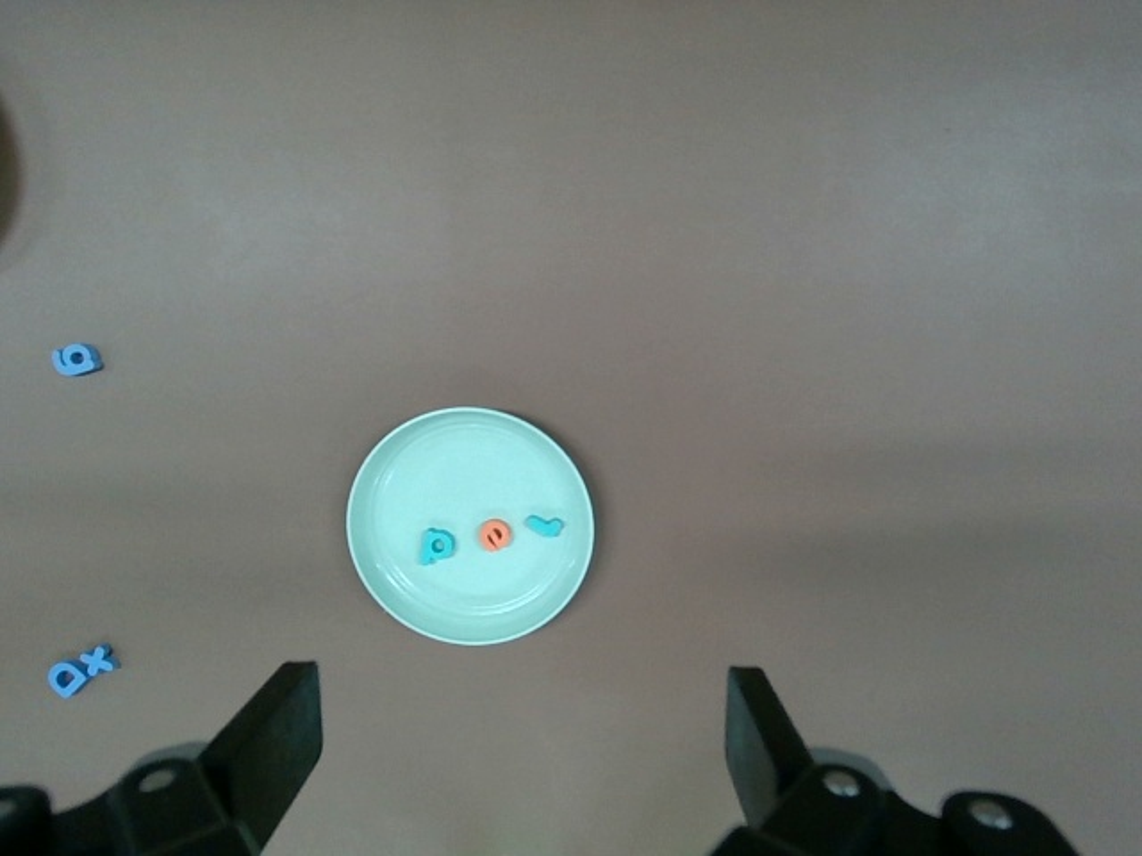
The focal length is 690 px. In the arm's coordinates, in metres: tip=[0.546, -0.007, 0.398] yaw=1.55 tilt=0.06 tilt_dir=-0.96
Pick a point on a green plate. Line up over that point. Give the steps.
Green plate: pixel (446, 466)
Where the gripper would land: (582, 429)
Gap right in the picture ≈ -0.110 m
Gap up in the picture ≈ -0.029 m
Picture right, in the arm's axes = (cos(yaw), sin(yaw)) = (cos(1.55), sin(1.55)) = (0.021, 1.000)
Picture up, in the arm's axes = (-sin(yaw), cos(yaw)) = (-1.000, 0.021)
Move = gap right × picture right + gap up × picture up = -0.110 × (0.021, 1.000) + (-0.029) × (-1.000, 0.021) = (0.027, -0.111) m
Target = tip + move = (0.546, -0.007) + (0.027, -0.111) = (0.573, -0.118) m
Distance to move = √(0.027² + (-0.111)²) = 0.114 m
Lined up to begin with (within 0.02 m)? 0.114 ≥ 0.02, so no
